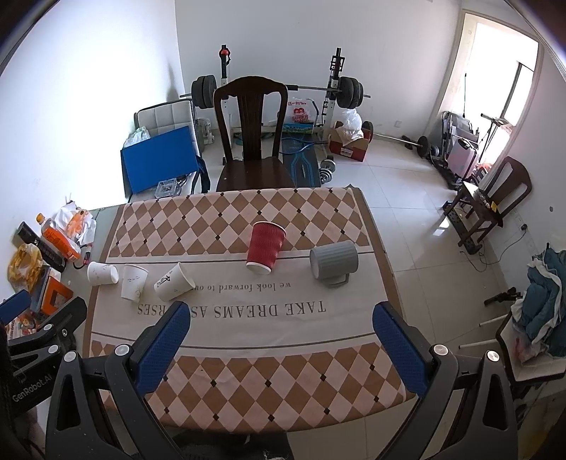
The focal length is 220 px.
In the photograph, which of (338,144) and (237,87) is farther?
(338,144)

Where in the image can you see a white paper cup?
[102, 273]

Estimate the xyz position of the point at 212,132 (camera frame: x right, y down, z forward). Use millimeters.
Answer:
(-803, -1261, 2235)

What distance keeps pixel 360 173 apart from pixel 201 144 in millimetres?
1717

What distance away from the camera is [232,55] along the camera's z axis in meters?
1.501

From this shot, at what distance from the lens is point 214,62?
1572 mm

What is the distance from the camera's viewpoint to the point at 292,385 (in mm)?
408

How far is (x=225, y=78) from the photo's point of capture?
4.904ft

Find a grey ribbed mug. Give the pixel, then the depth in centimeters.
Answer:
(334,263), 50.2 centimeters

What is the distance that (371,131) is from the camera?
2054 millimetres

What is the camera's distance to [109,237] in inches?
23.56

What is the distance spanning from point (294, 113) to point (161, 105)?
1.205 metres

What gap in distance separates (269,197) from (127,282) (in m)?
0.508

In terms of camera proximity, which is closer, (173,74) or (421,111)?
(173,74)

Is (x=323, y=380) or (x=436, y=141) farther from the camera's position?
(x=436, y=141)

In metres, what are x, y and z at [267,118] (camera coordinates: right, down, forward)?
(-0.151, -1.310, 2.077)

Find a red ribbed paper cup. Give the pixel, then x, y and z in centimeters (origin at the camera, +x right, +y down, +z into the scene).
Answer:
(265,246), at (-3.9, 1.4, 52.9)

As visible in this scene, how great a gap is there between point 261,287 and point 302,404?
305 mm

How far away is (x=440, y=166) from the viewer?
2.144 m

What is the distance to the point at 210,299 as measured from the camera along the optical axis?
20.20 inches
